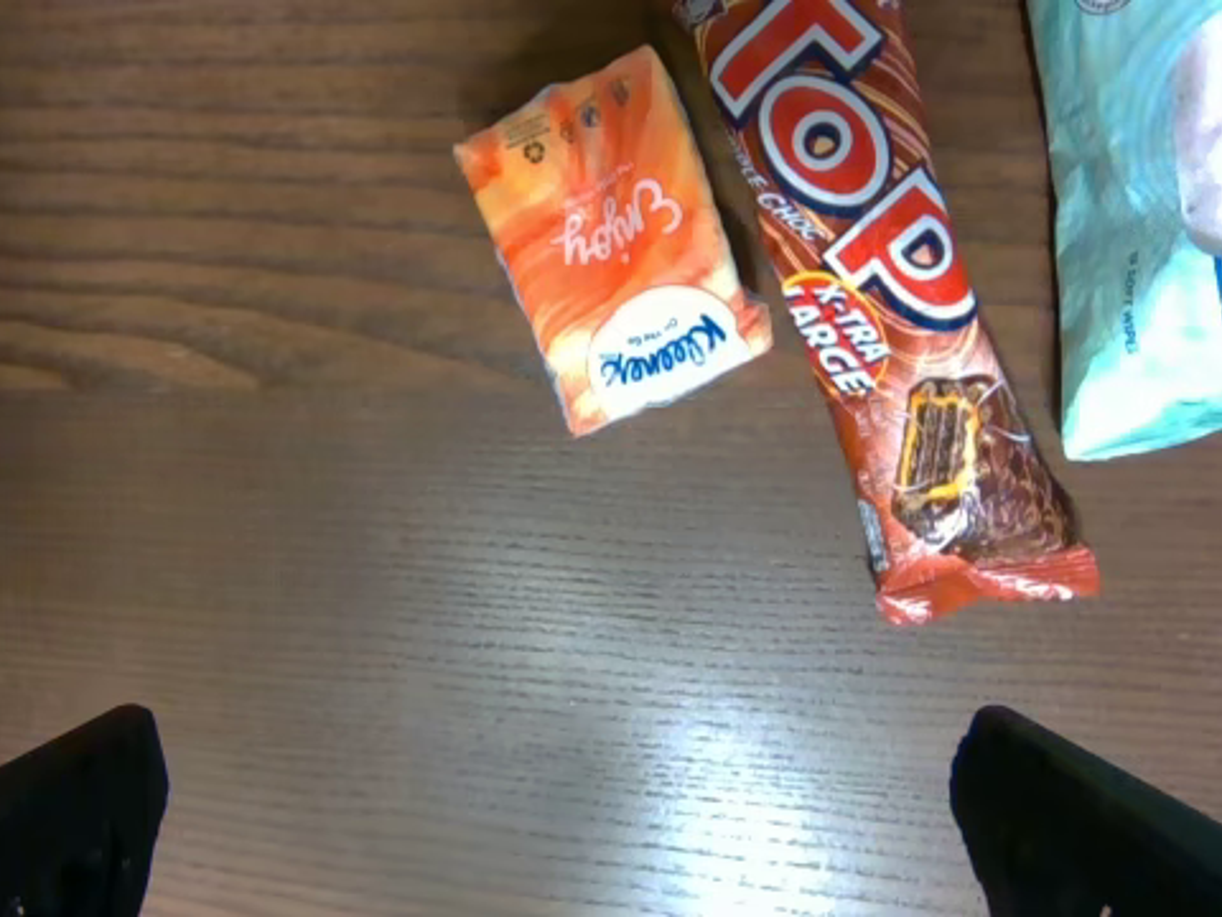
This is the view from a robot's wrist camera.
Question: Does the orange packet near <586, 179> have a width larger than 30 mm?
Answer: yes

